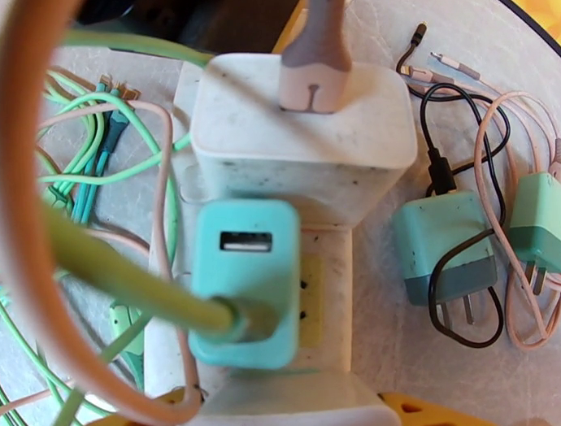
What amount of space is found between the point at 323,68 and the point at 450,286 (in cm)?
10.5

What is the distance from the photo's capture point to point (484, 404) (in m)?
0.137

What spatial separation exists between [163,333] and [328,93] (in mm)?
98

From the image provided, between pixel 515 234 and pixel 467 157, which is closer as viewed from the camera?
pixel 515 234

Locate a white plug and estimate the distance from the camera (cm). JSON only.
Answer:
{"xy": [279, 412], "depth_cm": 5.8}

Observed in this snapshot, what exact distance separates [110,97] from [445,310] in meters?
0.209

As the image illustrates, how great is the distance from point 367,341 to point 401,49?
7.07 inches

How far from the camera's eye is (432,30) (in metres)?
0.206

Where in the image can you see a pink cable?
(319,42)

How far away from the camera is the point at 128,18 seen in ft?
0.215

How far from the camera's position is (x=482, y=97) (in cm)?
18.5

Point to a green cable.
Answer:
[116,274]

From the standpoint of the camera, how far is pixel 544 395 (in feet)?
0.452

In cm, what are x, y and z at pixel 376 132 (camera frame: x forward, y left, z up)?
(7.7, -2.2, 1.9)

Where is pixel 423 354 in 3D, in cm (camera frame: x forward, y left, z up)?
(14.5, -6.9, -6.8)

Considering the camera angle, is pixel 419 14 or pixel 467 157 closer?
pixel 467 157

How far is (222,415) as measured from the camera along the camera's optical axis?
59 millimetres

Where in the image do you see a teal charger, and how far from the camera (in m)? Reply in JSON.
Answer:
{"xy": [246, 278], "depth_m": 0.077}

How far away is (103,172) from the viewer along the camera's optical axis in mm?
160

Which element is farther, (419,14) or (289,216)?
(419,14)

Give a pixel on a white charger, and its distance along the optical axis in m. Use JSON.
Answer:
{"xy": [304, 132], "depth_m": 0.075}

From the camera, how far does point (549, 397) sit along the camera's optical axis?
13.7cm
